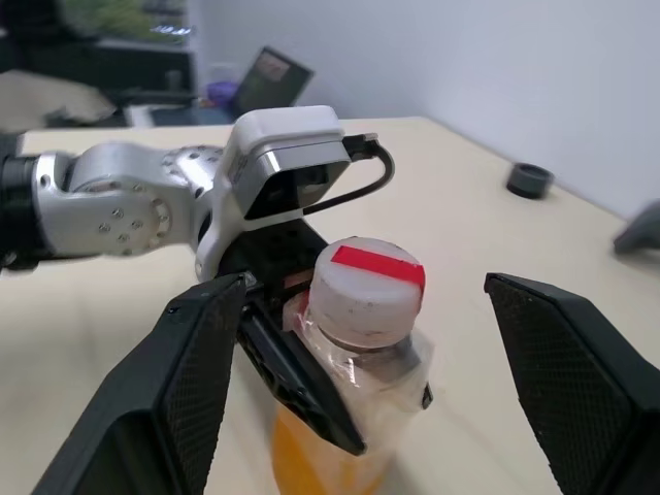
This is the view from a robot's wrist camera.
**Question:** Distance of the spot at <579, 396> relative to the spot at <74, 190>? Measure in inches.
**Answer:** I'd say 9.8 inches.

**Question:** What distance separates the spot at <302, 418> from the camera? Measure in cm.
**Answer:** The depth is 15.8 centimetres.

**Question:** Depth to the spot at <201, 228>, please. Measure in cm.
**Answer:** That's 24.7 centimetres.

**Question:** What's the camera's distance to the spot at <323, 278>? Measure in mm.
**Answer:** About 144 millimetres.

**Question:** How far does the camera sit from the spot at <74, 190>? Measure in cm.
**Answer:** Maybe 22.4 centimetres.

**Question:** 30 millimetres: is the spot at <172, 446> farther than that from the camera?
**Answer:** Yep

